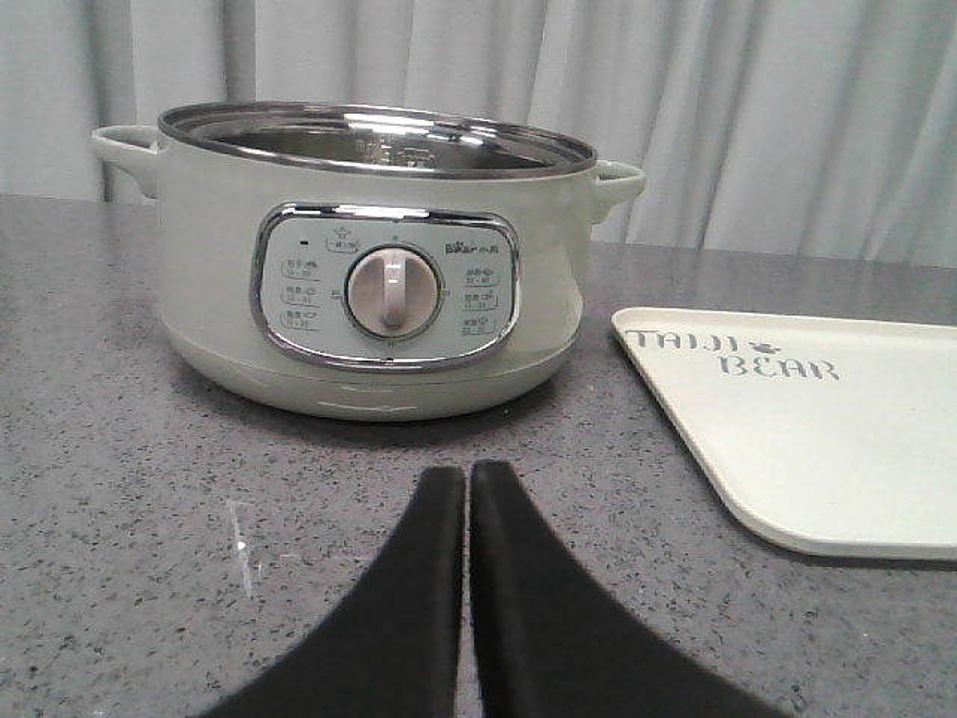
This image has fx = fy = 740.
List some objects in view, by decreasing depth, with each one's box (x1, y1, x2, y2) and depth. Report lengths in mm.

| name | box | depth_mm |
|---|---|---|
| white cutting board | [613, 308, 957, 559] | 398 |
| beige slow cooker | [93, 103, 644, 420] | 311 |

